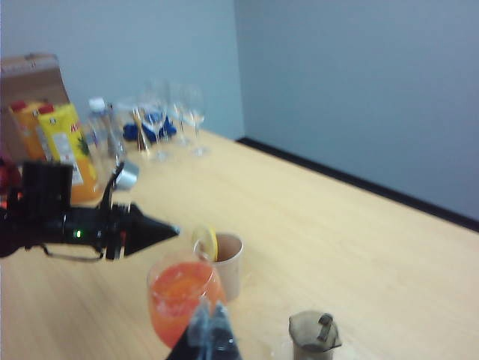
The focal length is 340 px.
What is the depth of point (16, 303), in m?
0.57
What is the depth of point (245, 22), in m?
2.42
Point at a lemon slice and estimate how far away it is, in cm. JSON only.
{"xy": [205, 243], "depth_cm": 53.4}
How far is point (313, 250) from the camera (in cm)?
63.3
